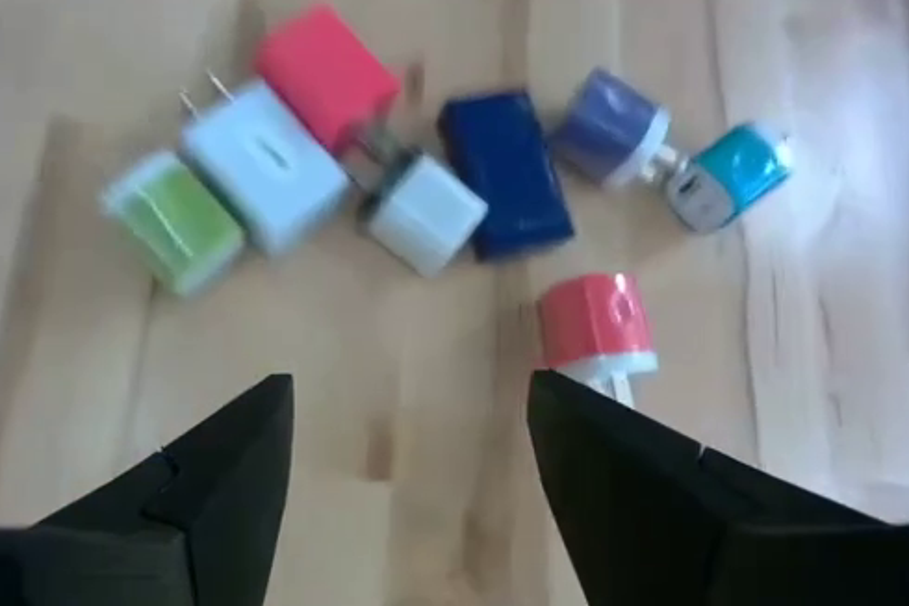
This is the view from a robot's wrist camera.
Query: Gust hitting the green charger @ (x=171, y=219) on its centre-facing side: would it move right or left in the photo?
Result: Left
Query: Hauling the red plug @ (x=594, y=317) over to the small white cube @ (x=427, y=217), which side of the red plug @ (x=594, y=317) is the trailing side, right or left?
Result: Right
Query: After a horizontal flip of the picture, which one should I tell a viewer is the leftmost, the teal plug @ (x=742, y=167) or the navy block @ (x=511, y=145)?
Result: The teal plug
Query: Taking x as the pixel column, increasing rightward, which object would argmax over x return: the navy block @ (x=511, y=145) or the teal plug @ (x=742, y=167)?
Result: The teal plug
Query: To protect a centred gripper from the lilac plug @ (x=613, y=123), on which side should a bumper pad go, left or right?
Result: Right
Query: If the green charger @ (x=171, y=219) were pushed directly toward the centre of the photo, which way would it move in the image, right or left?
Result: Right
